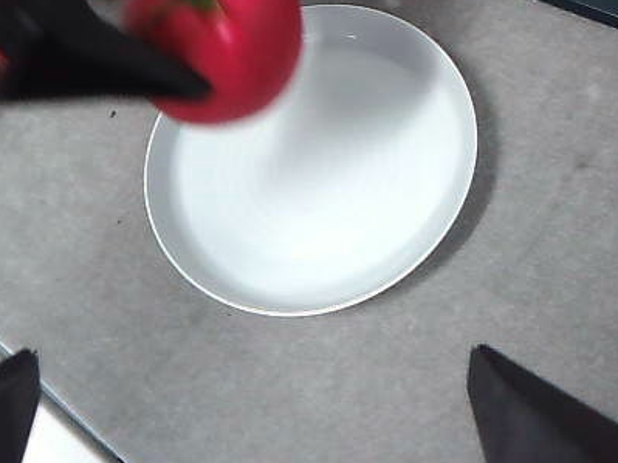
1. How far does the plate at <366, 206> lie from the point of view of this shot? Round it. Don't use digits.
Fifteen inches.
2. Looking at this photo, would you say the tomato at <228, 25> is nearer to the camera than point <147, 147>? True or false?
True.
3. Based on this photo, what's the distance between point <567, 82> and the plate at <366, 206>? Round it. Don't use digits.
Five inches.
